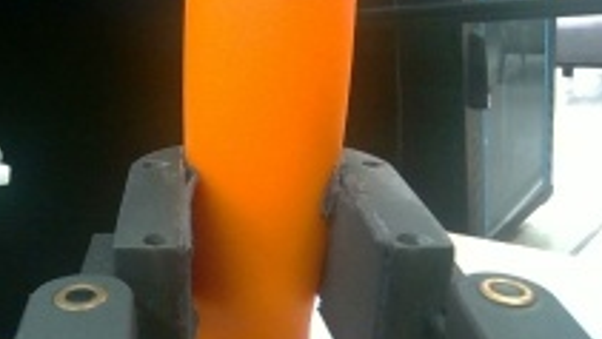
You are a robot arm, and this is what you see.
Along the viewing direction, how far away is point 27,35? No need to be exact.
Maybe 4 feet.
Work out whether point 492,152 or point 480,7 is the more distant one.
I'd go with point 492,152.
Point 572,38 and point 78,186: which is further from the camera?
It would be point 572,38.
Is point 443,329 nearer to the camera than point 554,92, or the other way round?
Point 443,329, I think.
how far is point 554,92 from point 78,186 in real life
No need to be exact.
They're about 5 feet apart.
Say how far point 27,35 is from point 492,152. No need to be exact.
Approximately 4 feet.
